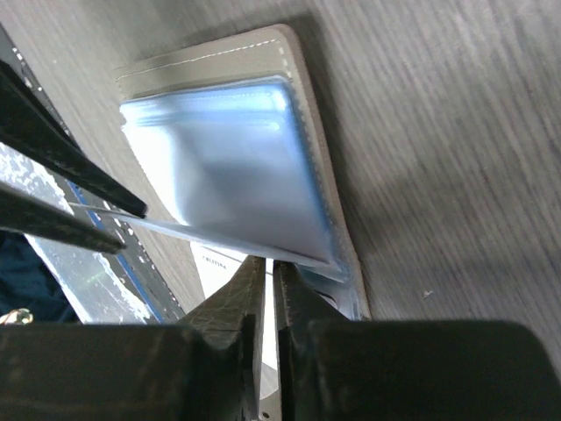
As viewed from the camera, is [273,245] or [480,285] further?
[273,245]

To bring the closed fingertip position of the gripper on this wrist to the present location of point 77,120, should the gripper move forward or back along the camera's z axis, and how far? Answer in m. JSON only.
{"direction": "forward", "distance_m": 0.090}

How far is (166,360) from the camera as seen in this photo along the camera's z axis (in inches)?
1.50

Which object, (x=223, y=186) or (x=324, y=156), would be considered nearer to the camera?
(x=324, y=156)

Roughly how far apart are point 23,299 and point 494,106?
1.159 meters

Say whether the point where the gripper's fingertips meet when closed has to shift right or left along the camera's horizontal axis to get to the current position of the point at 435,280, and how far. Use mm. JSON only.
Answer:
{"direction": "right", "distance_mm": 50}

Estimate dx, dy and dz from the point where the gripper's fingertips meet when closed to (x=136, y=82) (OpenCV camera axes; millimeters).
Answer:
(-56, -74, 10)

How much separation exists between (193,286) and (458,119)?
201 millimetres

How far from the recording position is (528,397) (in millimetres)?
30

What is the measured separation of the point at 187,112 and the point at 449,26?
0.086 m

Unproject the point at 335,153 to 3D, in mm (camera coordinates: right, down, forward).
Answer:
(16, -17, 112)

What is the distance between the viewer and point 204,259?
189 millimetres

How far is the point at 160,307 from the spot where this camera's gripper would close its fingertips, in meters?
0.213

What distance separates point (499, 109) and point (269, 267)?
0.324 ft

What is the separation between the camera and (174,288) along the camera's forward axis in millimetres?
275

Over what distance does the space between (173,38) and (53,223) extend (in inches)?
2.96

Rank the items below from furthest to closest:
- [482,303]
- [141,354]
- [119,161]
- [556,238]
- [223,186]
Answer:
1. [119,161]
2. [223,186]
3. [482,303]
4. [556,238]
5. [141,354]

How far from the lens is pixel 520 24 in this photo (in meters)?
0.068

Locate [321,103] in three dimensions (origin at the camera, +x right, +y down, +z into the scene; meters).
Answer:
(0.011, -0.030, 0.106)

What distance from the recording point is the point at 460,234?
98mm

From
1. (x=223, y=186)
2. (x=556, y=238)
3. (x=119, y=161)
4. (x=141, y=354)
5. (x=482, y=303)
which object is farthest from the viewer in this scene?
(x=119, y=161)

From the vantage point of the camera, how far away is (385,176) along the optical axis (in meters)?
0.104

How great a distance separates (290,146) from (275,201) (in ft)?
0.079

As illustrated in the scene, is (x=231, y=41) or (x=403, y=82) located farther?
(x=231, y=41)

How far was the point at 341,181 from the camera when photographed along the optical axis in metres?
0.116

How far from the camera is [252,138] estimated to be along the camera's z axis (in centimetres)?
11.5

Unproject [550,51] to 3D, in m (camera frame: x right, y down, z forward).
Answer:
(0.048, -0.028, 0.067)
